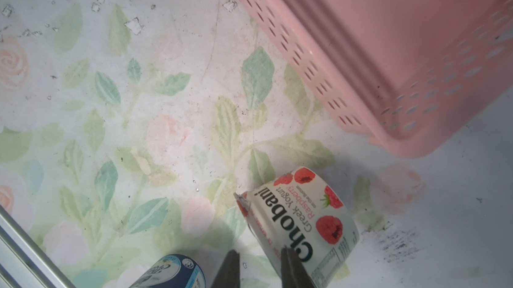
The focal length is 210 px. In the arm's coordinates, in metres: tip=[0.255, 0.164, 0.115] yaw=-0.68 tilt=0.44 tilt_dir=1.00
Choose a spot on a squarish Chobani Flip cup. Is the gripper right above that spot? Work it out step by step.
Squarish Chobani Flip cup: pixel (296, 214)
Spot straight below the gripper: (262, 192)
Gap right in the image ≈ 0.022 m
Gap up in the image ≈ 0.010 m, after correcting for the viewing angle (in raw pixels, the point is below the landing spot)
Image right, in the arm's axes = (cos(yaw), sin(yaw)) = (cos(-0.68), sin(-0.68)) = (0.778, -0.629)
Image up, in the arm's axes = (-sin(yaw), cos(yaw)) = (0.629, 0.778)
Move = gap right × image right + gap up × image up = 0.022 × (0.778, -0.629) + 0.010 × (0.629, 0.778) = (0.023, -0.006) m
Goal = tip + move = (0.255, 0.164) + (0.023, -0.006) = (0.278, 0.158) m
Length of the move = √(0.023² + (-0.006)²) = 0.024 m
Lined up (within 0.02 m)? 0.024 ≥ 0.02, so no
